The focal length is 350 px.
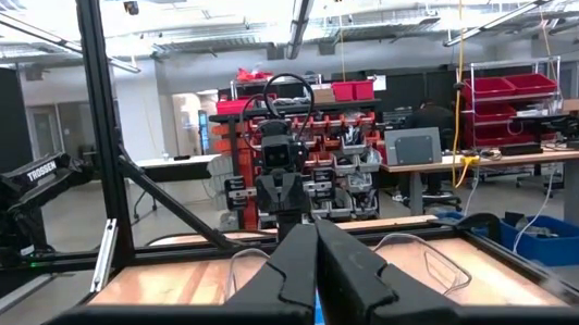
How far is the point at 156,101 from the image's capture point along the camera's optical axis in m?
4.776

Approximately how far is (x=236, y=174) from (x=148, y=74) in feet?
9.491

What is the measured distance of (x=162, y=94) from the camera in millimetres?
4850

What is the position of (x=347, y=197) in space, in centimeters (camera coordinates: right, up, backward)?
(38.2, -23.2, -232.6)

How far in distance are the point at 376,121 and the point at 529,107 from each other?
3.196 m

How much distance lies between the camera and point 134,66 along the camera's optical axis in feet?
15.245

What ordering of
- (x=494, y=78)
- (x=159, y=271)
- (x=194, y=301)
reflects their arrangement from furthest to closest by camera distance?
(x=494, y=78)
(x=159, y=271)
(x=194, y=301)

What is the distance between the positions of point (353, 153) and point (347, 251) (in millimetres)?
2219

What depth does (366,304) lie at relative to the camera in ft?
0.196

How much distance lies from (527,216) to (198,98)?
13.085ft

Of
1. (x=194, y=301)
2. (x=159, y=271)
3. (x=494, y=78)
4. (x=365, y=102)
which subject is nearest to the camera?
(x=194, y=301)

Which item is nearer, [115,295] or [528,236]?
[115,295]

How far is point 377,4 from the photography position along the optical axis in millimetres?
4491

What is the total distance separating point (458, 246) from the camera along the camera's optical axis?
70.9 cm

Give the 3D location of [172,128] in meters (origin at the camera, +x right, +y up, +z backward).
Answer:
(-1.631, 0.466, -4.856)

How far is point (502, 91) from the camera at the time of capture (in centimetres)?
442.2

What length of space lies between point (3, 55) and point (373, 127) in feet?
15.909

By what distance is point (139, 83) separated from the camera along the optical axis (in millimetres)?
4754

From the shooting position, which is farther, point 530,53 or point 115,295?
point 530,53

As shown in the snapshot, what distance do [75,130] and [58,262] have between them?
4.680 meters

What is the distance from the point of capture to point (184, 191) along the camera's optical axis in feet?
15.686

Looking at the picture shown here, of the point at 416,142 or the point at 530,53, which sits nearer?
the point at 416,142

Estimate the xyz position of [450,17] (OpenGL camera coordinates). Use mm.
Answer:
(2061, 1859, -4590)
